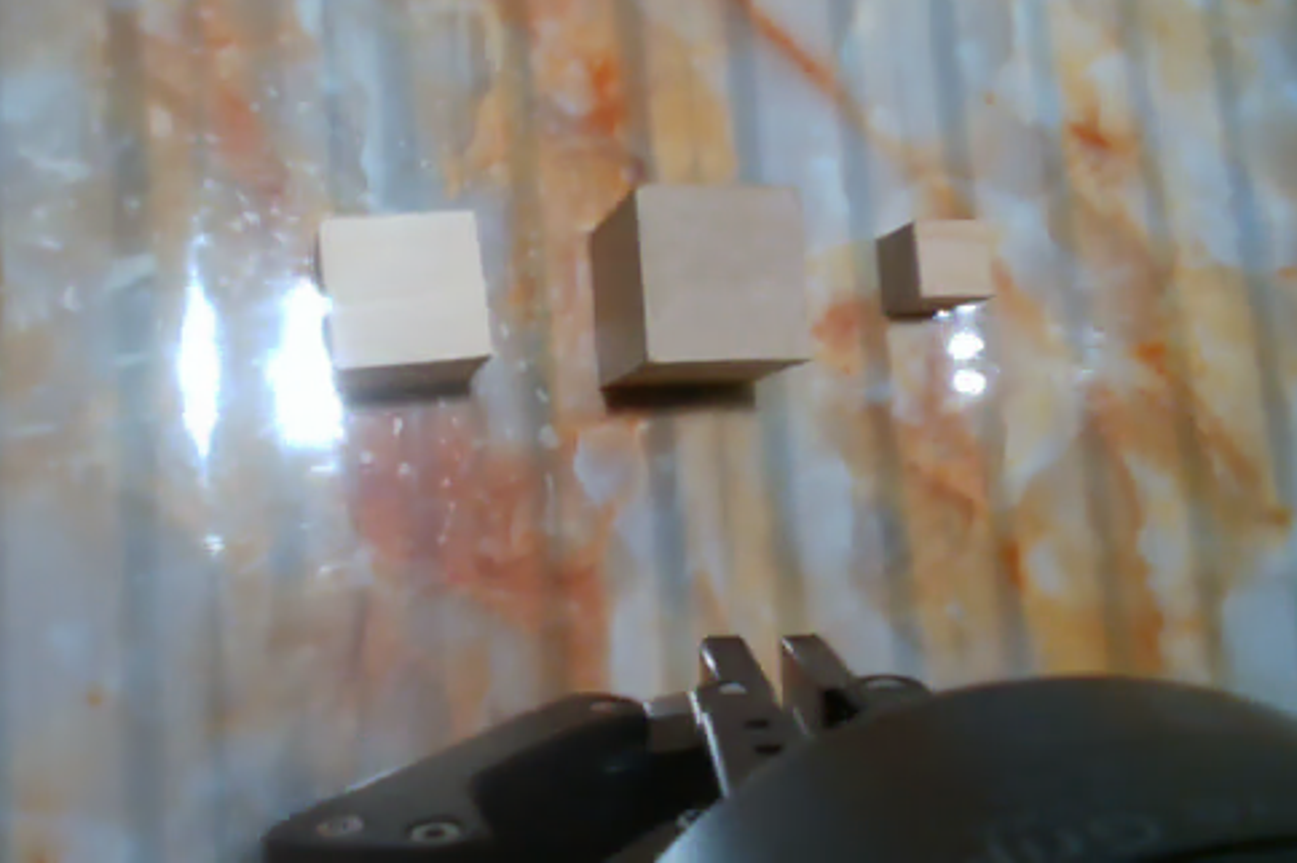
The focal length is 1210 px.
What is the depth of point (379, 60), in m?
0.44
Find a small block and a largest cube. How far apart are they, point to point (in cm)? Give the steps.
Small block: at (936, 250), depth ≈ 44.9 cm
Largest cube: at (698, 245), depth ≈ 39.2 cm
Gap in the image plane ≈ 9.4 cm
Depth gap = 44.9 − 39.2 = 5.7 cm
Distance = √(gap in the image plane² + depth gap²) = √(9.4² + 5.7²) = 11.0 cm
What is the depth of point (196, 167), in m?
0.42
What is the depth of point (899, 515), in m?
0.46
